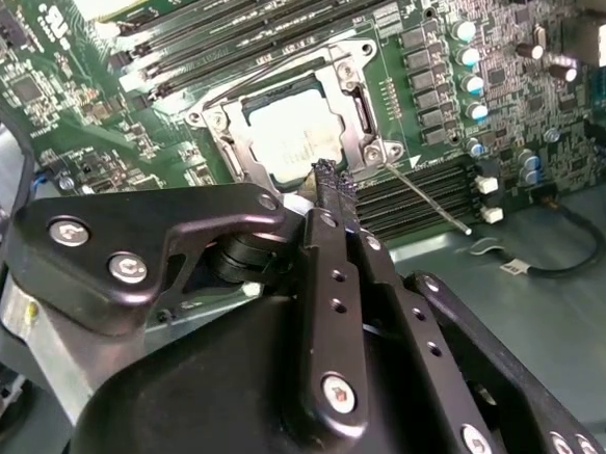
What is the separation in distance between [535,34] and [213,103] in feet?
0.523

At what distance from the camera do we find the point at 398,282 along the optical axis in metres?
0.111

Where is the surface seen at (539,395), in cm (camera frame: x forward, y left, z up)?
(9.1, -5.2, -3.7)

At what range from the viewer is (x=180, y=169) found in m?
0.230

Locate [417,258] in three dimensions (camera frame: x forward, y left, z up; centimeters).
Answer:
(25.3, -6.9, -1.9)

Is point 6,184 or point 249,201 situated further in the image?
point 6,184

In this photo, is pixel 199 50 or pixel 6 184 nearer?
pixel 199 50

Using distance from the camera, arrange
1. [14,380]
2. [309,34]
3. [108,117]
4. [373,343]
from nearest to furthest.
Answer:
[373,343] → [309,34] → [108,117] → [14,380]

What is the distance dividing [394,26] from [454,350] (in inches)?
6.08

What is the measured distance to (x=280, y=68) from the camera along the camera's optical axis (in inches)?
7.89

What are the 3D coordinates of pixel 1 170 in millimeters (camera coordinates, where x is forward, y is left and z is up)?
(244, 183, 34)

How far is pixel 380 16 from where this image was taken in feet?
0.625

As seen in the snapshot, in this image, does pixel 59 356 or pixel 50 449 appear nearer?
pixel 59 356

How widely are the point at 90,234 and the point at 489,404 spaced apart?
0.092 metres

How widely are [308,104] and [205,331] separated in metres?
0.155

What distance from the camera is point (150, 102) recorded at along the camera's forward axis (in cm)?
21.0

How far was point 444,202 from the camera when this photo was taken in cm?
24.1

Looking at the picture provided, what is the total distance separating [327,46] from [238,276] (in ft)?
0.448

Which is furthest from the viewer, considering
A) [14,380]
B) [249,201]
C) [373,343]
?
[14,380]

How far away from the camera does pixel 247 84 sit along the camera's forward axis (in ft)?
0.666

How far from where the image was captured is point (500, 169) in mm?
233

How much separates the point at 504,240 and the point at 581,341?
7.3 cm

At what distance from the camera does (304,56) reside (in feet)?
0.652
